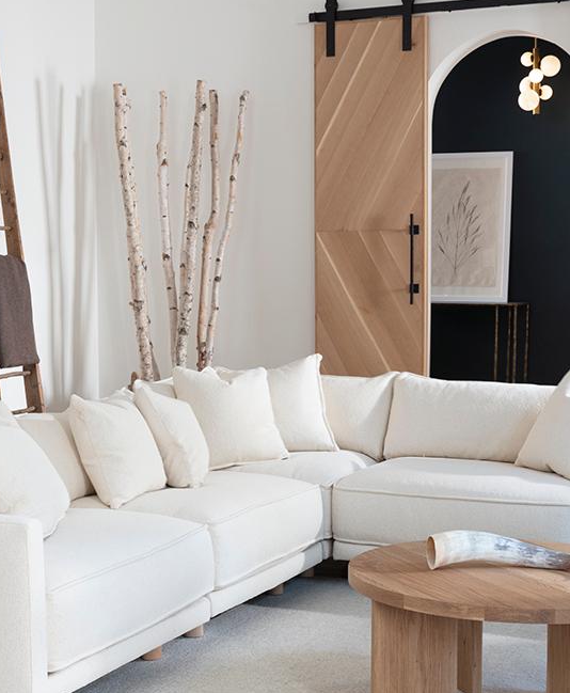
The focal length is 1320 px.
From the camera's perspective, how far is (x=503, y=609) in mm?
3419

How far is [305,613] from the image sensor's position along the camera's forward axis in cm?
488

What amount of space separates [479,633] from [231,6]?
452 centimetres

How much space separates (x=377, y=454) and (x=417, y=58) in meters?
2.29

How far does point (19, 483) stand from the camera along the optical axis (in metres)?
4.00

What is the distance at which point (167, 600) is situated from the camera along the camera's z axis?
4.08 meters

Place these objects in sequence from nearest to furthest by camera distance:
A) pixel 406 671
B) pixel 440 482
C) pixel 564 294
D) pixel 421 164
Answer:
1. pixel 406 671
2. pixel 440 482
3. pixel 421 164
4. pixel 564 294

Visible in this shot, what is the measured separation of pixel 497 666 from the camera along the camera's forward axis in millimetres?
4250

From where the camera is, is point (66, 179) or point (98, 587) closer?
point (98, 587)

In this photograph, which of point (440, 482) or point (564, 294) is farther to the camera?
point (564, 294)

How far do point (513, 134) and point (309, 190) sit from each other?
2236 mm

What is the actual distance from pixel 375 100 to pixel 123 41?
1.62 metres

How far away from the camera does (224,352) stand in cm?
758

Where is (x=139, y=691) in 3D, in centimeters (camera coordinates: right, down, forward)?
(-44, 104, 396)

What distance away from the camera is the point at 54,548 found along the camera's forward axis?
3822mm

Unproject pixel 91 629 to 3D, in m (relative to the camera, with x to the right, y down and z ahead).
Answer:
(-0.54, 0.79, 3.67)

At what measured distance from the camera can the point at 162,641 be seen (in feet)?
13.5

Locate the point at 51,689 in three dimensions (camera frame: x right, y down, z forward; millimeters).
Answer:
(-632, 929, 3553)

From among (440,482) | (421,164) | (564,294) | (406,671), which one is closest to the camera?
(406,671)

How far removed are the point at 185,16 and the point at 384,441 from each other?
3008 mm

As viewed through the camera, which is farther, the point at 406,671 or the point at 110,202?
the point at 110,202

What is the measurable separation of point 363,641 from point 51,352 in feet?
11.2

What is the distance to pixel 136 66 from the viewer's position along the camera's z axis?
25.2 feet
